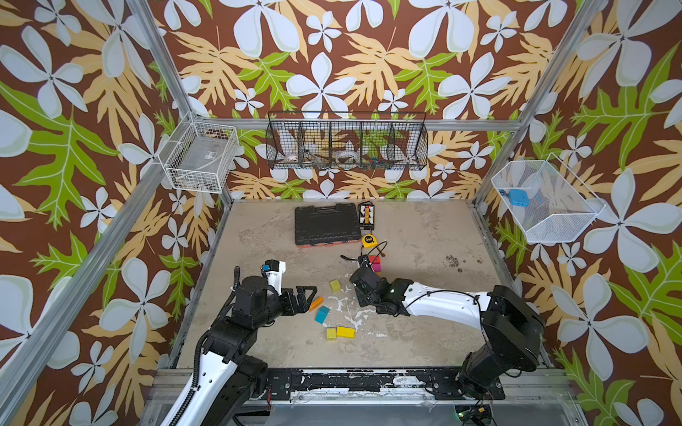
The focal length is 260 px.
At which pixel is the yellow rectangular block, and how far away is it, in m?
(348, 332), 0.844 m
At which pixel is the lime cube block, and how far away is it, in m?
(335, 285), 0.936 m
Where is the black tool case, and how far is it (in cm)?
(338, 225), 109.2 cm
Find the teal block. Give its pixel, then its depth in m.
(322, 313), 0.871 m
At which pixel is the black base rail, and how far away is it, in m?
(438, 384), 0.756 m
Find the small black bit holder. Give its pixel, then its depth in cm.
(366, 209), 116.8 cm
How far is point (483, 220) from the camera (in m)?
1.222
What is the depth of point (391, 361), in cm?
80.4
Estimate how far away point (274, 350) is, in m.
0.820
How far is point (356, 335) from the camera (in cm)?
85.0
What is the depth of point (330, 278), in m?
0.974
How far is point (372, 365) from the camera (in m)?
0.801
